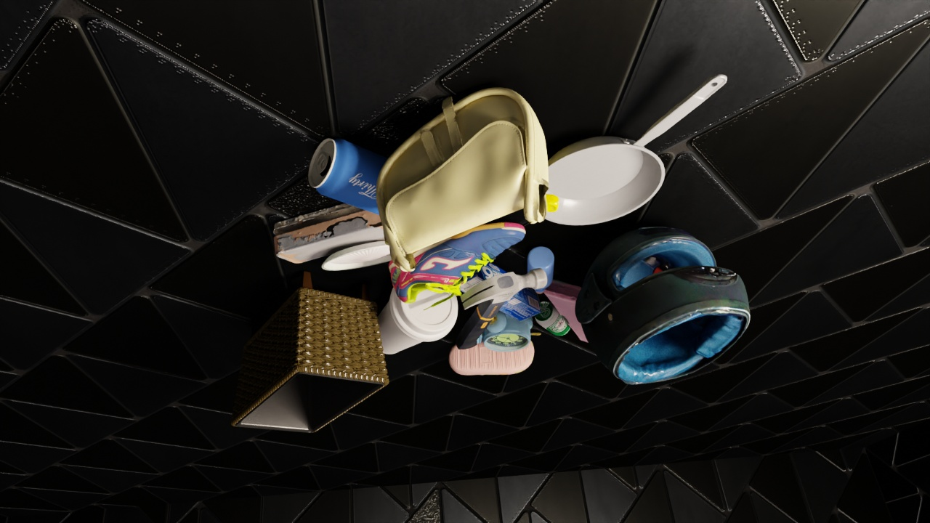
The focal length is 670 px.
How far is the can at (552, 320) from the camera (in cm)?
142.1
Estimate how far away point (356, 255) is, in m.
1.101
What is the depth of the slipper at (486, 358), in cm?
154.8
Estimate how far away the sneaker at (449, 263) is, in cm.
112.1
